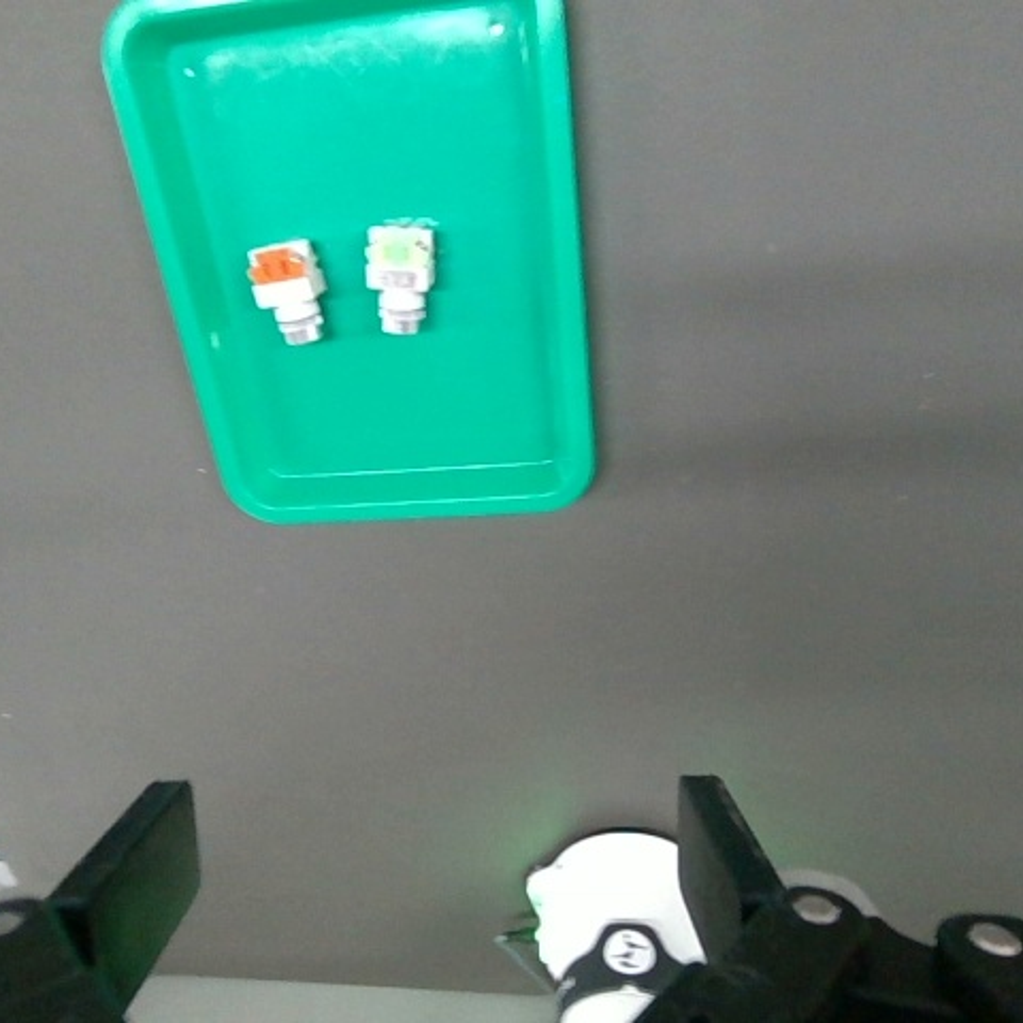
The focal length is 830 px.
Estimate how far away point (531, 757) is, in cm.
72.2
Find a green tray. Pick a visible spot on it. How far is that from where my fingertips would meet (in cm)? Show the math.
Where the fingertips would meet: at (440, 832), depth ≈ 16.4 cm
Green tray: at (280, 118), depth ≈ 50.2 cm
Forward = object depth − fingertip depth = 50.2 − 16.4 = 33.8 cm
Right of the fingertips ≈ -11.9 cm
Down from the fingertips ≈ -30.8 cm
Distance = √(forward² + right² + down²) = √(33.8² + (-11.9)² + (-30.8)²) = 47.3 cm
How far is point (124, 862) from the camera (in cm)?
12.3
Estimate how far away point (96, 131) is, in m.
0.520
